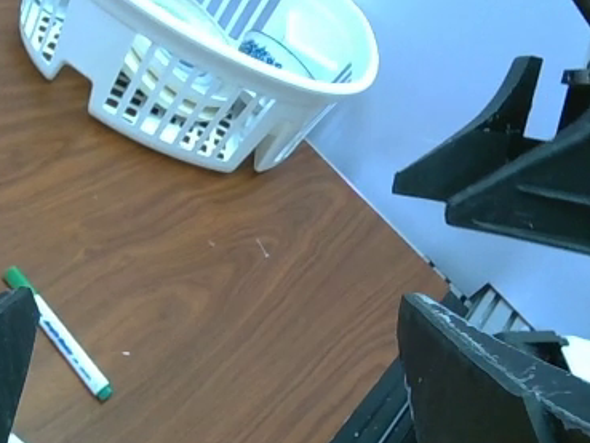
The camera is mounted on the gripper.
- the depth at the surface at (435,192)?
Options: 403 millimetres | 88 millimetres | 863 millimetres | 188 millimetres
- 403 millimetres
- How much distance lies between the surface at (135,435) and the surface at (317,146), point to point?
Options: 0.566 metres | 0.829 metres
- 0.566 metres
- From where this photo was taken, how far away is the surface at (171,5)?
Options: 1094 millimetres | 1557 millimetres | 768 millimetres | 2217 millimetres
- 768 millimetres
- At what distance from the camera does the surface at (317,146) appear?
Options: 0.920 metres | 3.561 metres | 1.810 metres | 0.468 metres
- 0.920 metres
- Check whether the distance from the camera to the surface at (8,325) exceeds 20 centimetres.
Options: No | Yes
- No
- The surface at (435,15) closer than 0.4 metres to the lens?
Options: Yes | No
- No
